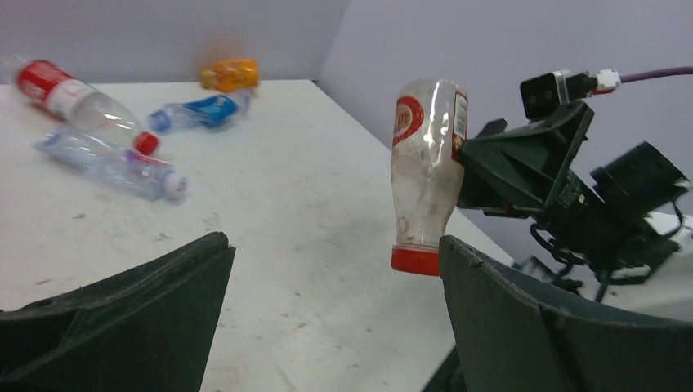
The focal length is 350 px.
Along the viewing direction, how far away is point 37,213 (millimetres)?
400
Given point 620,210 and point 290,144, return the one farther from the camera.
point 290,144
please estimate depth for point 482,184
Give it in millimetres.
332
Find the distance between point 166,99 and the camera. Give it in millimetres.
652
